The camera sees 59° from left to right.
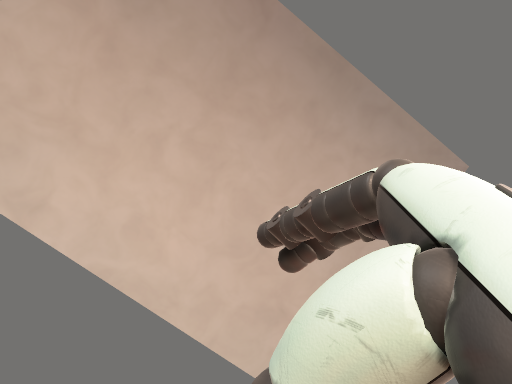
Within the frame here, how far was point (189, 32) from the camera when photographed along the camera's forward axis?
3.89 metres

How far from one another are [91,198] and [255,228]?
57.69 inches

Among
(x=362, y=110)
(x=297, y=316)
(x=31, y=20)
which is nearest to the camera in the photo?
(x=297, y=316)

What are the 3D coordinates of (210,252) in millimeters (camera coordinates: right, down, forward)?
(-414, 551, 4111)

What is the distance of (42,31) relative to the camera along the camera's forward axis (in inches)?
145.23

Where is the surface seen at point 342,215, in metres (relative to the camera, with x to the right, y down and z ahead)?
(0.026, 0.007, 0.135)

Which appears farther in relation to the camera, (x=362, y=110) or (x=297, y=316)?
(x=362, y=110)

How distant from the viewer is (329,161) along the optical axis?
422.3 cm

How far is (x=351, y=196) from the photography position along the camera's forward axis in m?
0.13

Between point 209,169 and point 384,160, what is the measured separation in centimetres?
167.2

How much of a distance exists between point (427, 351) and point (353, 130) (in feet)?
14.10

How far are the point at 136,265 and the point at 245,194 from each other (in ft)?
3.80

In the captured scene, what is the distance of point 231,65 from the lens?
3.98 meters

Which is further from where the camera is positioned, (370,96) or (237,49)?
(370,96)

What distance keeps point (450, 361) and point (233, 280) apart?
418.8cm

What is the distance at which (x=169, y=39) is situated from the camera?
3.87 meters

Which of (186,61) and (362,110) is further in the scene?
(362,110)

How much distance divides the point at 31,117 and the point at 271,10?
224.3 centimetres

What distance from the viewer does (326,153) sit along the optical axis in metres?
4.21

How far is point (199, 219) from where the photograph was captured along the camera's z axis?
13.332 feet

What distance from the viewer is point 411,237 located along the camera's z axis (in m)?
0.09

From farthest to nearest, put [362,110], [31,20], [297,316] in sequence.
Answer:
[362,110]
[31,20]
[297,316]

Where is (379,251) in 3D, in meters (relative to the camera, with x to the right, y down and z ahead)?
(0.023, 0.011, 0.083)
